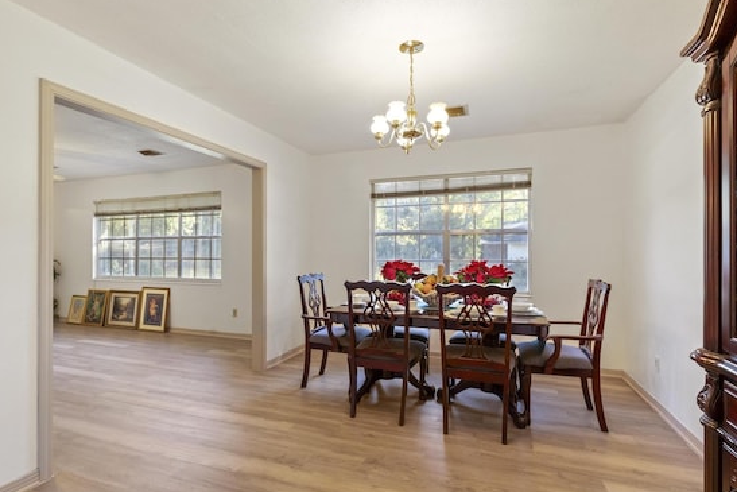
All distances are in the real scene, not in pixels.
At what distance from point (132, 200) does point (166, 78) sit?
12.8 ft

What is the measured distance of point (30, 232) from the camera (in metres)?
1.89

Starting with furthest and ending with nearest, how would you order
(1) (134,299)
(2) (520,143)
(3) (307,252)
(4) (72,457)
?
(1) (134,299) → (3) (307,252) → (2) (520,143) → (4) (72,457)

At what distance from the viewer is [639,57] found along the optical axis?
2419mm

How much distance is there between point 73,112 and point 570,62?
410 centimetres

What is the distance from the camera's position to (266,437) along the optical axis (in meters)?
2.40

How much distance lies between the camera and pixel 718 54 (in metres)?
1.10

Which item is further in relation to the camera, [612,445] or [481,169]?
[481,169]

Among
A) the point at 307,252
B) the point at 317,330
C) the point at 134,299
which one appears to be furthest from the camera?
the point at 134,299

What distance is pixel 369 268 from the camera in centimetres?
459

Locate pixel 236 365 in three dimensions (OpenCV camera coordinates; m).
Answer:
(-1.42, 1.29, 3.94)

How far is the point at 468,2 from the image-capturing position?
1.86 metres

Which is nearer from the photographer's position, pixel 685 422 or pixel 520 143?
pixel 685 422

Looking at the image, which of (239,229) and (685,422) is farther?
(239,229)

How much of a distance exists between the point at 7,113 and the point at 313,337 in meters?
2.41

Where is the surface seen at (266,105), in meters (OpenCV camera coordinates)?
(-0.90, -1.22, 3.21)

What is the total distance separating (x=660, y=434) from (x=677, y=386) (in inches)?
14.2

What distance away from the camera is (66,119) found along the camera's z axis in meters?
3.47

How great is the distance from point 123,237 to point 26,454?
4.85 meters

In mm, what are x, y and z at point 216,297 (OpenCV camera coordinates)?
(-2231, 748, 5350)

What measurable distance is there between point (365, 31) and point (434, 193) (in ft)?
8.17

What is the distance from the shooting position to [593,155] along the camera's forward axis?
12.4 feet

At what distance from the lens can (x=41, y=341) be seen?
1.93 m
